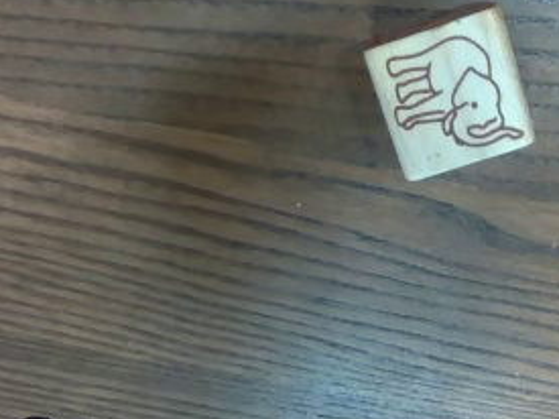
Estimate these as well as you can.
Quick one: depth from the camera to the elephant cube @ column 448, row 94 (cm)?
Its depth is about 14 cm.
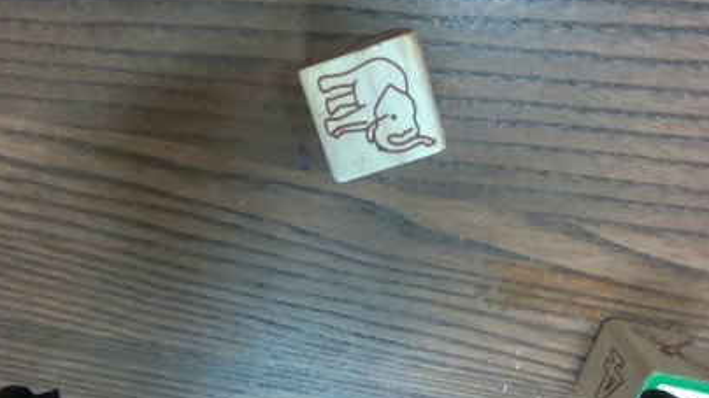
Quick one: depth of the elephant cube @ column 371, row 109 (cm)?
Its depth is about 14 cm.
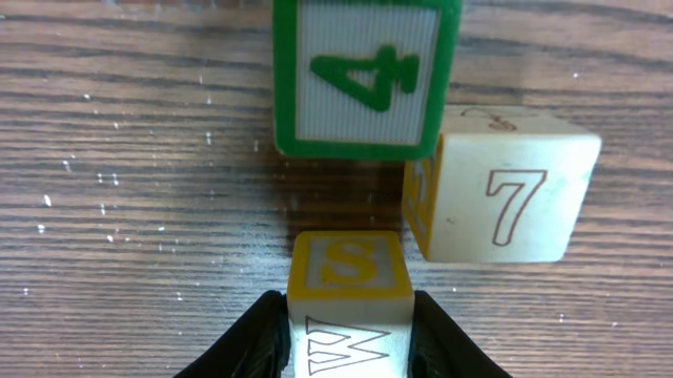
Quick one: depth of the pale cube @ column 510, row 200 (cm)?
Its depth is about 7 cm.
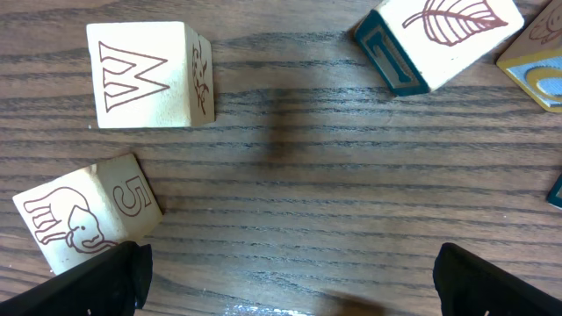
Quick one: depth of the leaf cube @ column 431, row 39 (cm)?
Its depth is about 8 cm.
